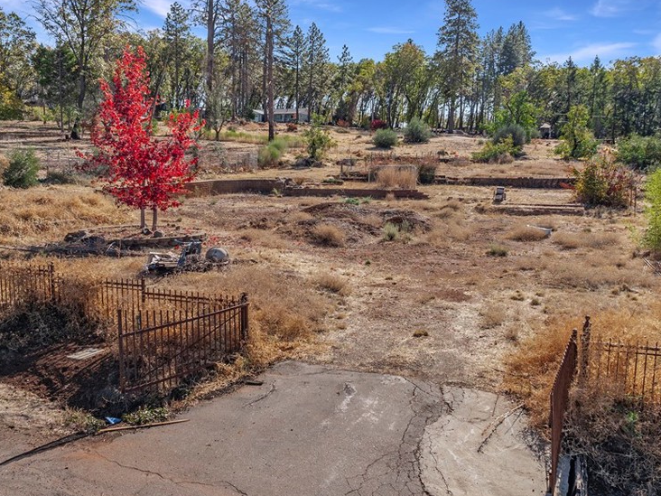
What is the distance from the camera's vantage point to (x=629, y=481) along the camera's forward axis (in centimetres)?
573

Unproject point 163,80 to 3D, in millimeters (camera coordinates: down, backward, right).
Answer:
(-17189, -56197, -17148)

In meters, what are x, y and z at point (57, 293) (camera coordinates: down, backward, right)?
(0.76, -9.37, -4.64)

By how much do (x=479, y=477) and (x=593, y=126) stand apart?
78565 mm

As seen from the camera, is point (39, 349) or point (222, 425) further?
point (39, 349)

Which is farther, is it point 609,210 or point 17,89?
point 17,89

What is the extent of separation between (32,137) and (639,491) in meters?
40.0

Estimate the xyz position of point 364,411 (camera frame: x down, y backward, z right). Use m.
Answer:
(1.99, -6.91, 0.41)

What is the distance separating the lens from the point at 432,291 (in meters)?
12.0

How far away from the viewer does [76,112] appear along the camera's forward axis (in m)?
36.1

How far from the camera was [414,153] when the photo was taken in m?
41.8

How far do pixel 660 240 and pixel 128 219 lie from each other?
15.7 m

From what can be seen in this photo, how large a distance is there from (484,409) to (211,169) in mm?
25445

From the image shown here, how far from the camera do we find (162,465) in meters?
5.78

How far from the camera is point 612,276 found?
12.6m

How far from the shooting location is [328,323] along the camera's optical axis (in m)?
9.91

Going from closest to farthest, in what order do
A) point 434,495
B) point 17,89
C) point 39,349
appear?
point 434,495 → point 39,349 → point 17,89

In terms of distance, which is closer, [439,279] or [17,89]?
[439,279]

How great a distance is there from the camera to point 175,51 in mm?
54419

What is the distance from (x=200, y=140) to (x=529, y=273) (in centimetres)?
3021

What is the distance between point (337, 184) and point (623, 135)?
52835 millimetres

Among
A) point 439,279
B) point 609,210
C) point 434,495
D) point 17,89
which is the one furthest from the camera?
point 17,89

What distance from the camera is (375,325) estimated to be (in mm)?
9916
